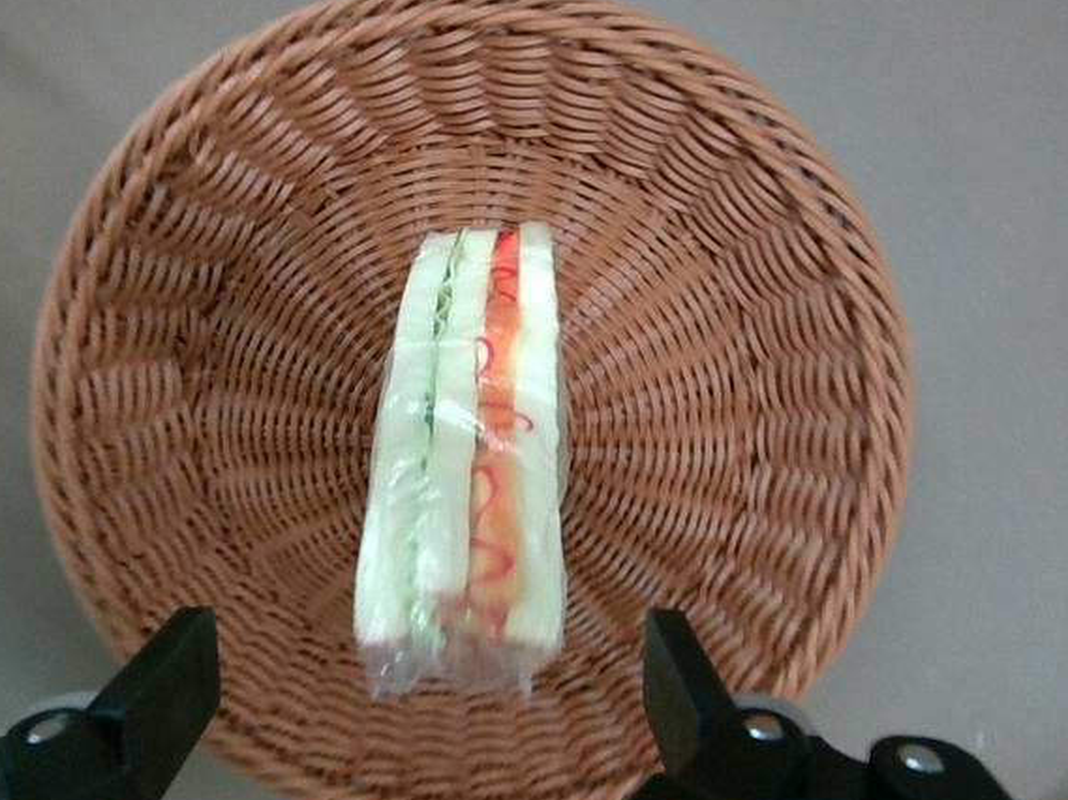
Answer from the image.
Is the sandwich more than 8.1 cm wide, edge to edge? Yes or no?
no

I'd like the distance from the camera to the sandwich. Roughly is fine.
19 cm

